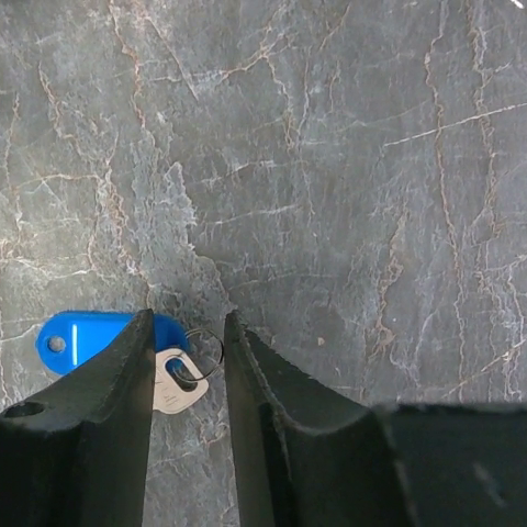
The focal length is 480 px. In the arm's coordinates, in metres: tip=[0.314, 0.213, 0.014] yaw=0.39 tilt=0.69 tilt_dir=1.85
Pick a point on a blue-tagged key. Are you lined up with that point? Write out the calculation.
Blue-tagged key: pixel (78, 334)
Going straight down, the gripper lands at: (187, 311)
Error right in the image ≈ -0.035 m
Error up in the image ≈ -0.005 m
Image right, in the arm's axes = (cos(yaw), sin(yaw)) = (cos(0.39), sin(0.39)) = (0.925, 0.380)
Image up, in the arm's axes = (-sin(yaw), cos(yaw)) = (-0.380, 0.925)
Move = error right * image right + error up * image up = -0.035 * (0.925, 0.380) + (-0.005) * (-0.380, 0.925) = (-0.030, -0.018) m
Target = tip + move = (0.314, 0.213) + (-0.030, -0.018) = (0.284, 0.195) m
Length of the move = sqrt((-0.030)^2 + (-0.018)^2) = 0.035 m
Lined up (within 0.02 m)? 0.035 >= 0.02, so no
